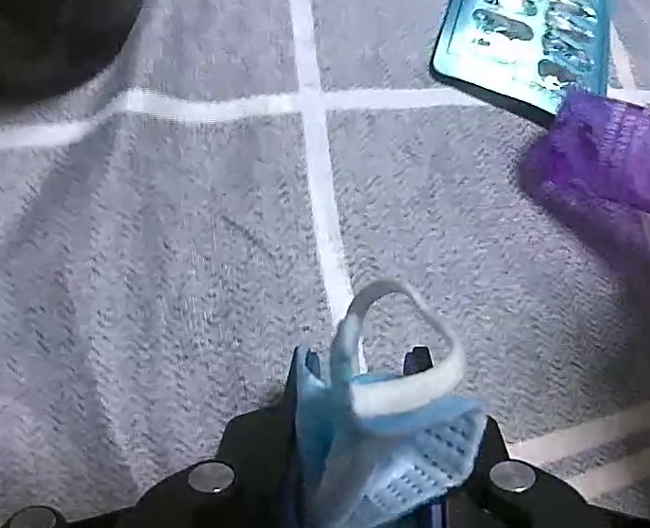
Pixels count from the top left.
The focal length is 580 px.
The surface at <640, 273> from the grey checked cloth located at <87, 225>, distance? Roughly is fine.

0.18 m.

